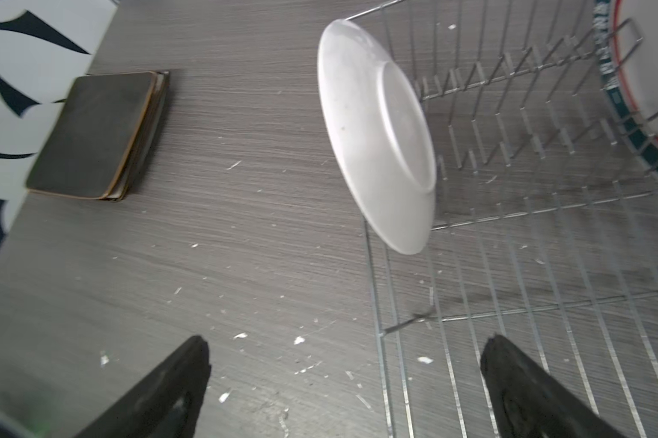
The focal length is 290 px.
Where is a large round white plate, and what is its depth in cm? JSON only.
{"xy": [373, 115], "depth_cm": 19.5}
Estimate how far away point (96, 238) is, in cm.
45.2
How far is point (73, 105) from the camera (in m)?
0.504
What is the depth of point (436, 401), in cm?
27.3
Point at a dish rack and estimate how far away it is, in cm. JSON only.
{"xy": [621, 274], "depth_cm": 26.2}
